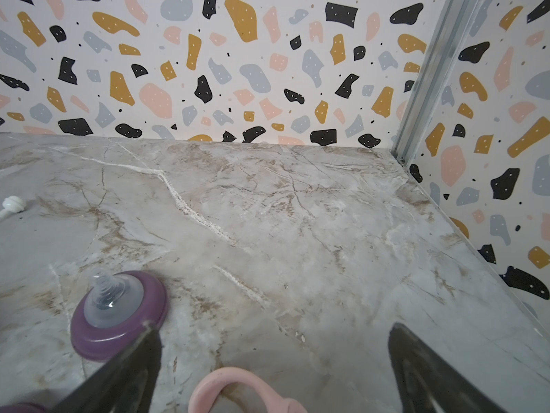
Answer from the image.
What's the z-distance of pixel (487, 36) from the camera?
Roughly 334 mm.
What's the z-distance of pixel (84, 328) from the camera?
Roughly 167 mm.
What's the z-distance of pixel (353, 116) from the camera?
Roughly 452 mm.
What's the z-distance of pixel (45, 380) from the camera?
Roughly 160 mm.
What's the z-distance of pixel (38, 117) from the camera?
Roughly 449 mm.
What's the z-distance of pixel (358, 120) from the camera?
Roughly 457 mm.
